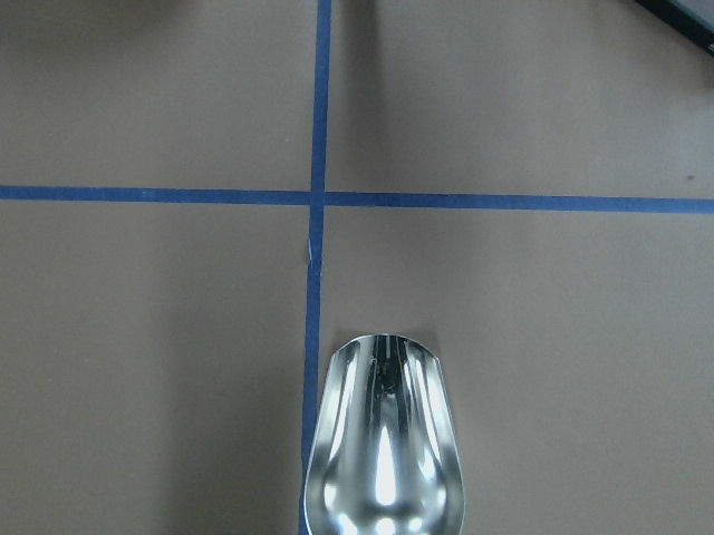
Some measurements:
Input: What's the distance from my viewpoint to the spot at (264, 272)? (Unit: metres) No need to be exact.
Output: 0.36
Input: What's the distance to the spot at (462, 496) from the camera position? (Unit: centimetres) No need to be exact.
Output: 33
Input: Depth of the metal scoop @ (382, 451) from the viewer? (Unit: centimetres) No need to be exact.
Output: 33
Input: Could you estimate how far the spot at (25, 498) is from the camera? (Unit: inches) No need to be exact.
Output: 14
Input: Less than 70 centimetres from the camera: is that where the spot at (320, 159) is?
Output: yep
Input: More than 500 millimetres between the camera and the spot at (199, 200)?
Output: nope
